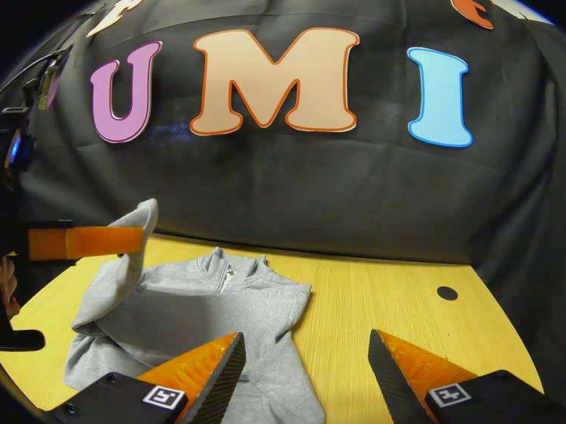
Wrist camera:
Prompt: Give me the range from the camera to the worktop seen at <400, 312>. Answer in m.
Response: 0.382 m

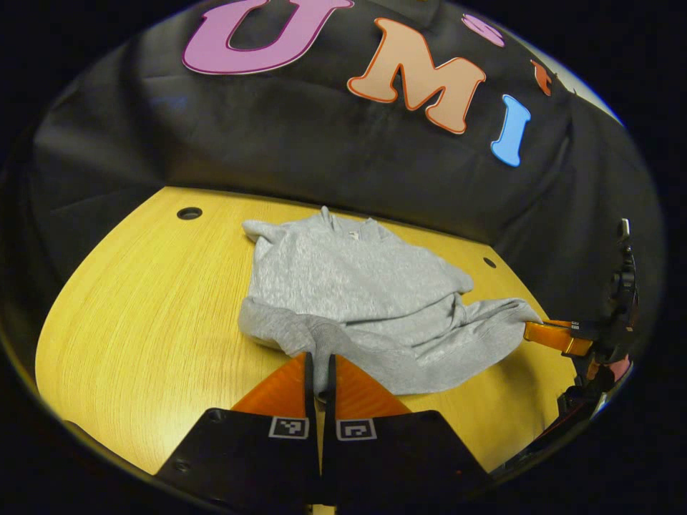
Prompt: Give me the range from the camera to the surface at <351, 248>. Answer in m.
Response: 0.403 m

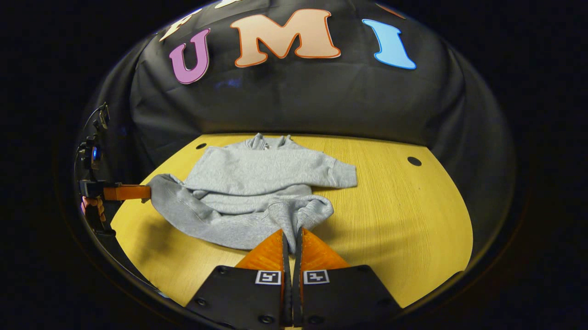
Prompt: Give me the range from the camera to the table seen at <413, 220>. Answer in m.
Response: 0.210 m

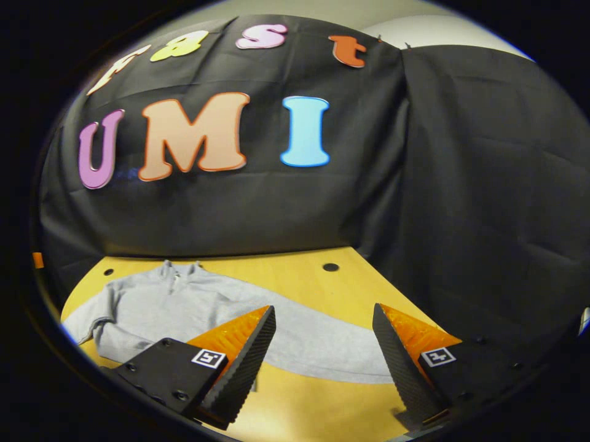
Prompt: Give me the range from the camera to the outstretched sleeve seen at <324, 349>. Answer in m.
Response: 0.305 m

